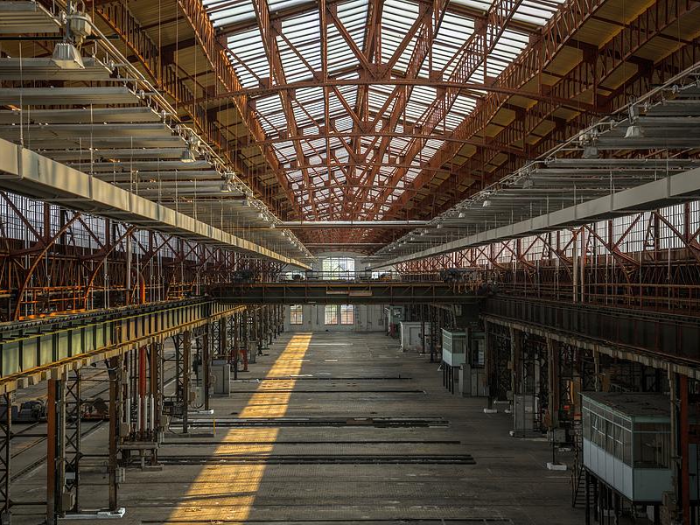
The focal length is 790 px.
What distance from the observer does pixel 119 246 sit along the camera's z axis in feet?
130

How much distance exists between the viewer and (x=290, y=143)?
1817 inches

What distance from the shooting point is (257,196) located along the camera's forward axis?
161 ft

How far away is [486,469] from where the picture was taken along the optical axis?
26.4 m

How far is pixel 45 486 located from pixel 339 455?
396 inches

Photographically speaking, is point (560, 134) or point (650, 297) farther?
point (560, 134)

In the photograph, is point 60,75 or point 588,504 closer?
point 60,75

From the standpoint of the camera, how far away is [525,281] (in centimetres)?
4232

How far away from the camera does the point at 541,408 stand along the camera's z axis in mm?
33137

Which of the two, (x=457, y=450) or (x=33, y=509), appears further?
(x=457, y=450)

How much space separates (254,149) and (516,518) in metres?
25.8

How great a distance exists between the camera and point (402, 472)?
2606 cm

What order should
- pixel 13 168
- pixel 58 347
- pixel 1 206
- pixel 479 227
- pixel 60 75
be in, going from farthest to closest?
pixel 479 227 > pixel 1 206 > pixel 58 347 > pixel 60 75 > pixel 13 168

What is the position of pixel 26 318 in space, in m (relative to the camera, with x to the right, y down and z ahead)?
(-9.18, 1.58, 22.12)

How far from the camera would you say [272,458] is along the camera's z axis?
28153mm

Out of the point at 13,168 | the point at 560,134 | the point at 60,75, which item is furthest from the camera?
the point at 560,134

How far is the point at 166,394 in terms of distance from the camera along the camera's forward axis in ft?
143

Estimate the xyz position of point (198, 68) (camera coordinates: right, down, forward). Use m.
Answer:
(-5.30, -6.77, 27.32)

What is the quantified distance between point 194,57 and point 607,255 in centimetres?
2136

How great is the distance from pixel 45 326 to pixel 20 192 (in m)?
4.43

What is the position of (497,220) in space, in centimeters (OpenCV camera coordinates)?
(663, -191, 3548)

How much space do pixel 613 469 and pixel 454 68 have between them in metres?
18.5

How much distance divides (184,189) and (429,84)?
340 inches
